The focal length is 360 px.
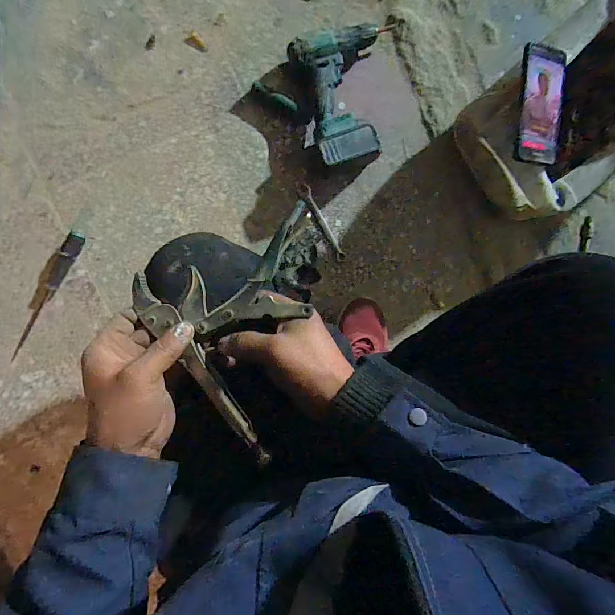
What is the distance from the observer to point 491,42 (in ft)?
2.263

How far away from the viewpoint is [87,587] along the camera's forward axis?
26.4 cm

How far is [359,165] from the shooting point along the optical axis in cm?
68.6

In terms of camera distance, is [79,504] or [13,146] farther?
[13,146]

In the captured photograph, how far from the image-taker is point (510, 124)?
56.7cm

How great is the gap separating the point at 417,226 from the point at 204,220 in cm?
41.2

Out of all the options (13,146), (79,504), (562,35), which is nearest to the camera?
(79,504)

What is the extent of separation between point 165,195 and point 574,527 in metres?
0.715

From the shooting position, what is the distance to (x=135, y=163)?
0.665 metres

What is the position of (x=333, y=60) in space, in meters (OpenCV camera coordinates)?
(0.046, -0.437, 0.636)

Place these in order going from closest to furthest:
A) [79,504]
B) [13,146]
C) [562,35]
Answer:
1. [79,504]
2. [562,35]
3. [13,146]

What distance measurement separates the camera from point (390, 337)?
0.712 m

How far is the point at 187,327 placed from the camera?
0.344 meters

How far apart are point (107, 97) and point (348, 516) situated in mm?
771

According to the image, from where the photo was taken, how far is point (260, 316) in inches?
13.38

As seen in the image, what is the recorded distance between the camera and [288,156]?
681mm

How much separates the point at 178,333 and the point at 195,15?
629mm

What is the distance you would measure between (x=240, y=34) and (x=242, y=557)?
2.573ft

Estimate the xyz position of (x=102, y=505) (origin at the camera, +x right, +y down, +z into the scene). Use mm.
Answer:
(-159, 154, 279)

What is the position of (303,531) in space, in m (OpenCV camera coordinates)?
(-0.003, 0.131, 0.211)

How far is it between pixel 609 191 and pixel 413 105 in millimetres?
450

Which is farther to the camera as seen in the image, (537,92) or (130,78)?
(130,78)
